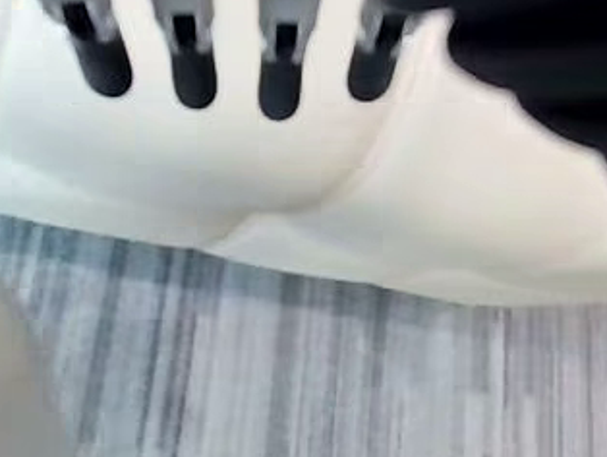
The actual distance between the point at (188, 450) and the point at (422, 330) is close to thirty-five centimetres.
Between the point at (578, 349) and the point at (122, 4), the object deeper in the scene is the point at (578, 349).
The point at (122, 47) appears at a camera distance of fifteen centimetres.
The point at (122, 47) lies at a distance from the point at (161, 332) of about forty-nine centimetres.
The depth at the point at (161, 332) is sixty centimetres.
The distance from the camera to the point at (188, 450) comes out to sixty centimetres.
